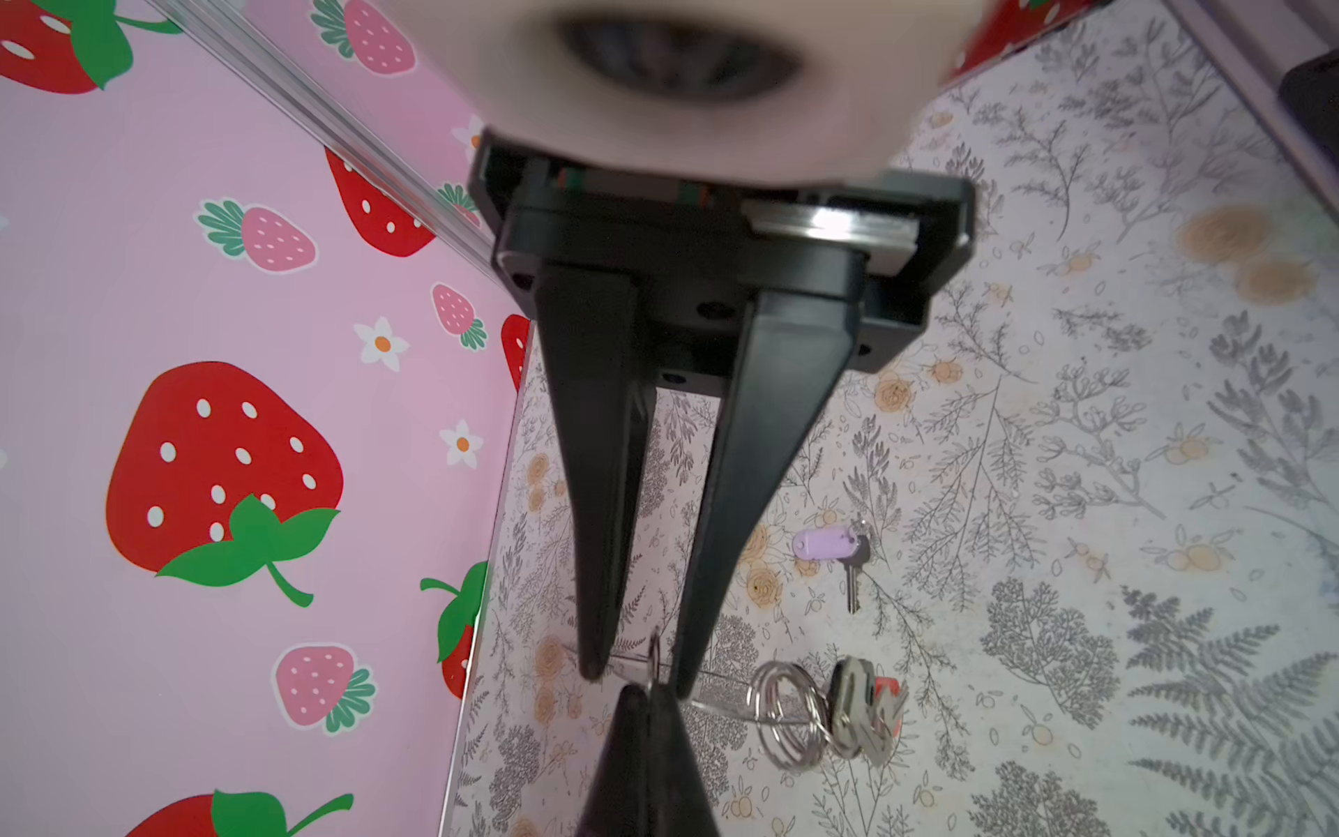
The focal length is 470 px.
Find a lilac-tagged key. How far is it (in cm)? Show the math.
Location: (820, 545)
Opposite edges: (792, 543), (857, 543)
Apparent size = 857 − 792 = 65 px
Actual size ≈ 4.8 cm
Distance from the camera = focal length × actual size ÷ apparent size = 470 × 4.8 ÷ 65 = 34.7 cm
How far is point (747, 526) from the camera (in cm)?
9.1
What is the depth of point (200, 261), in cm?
43.9
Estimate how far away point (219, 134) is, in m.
0.472
